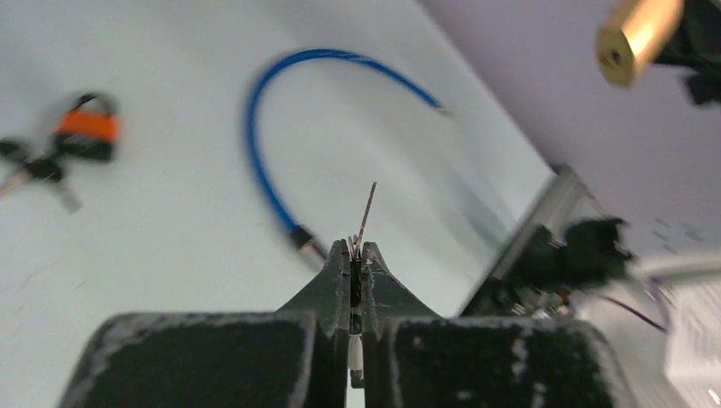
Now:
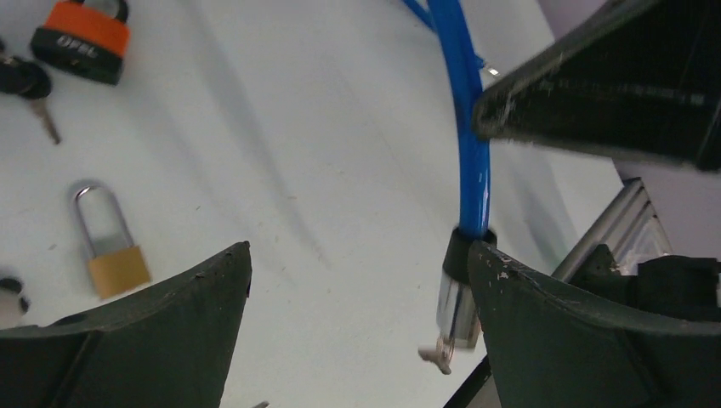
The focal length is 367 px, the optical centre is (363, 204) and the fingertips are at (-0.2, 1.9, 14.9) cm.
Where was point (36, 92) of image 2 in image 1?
[59, 175]
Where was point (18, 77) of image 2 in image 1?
[46, 166]
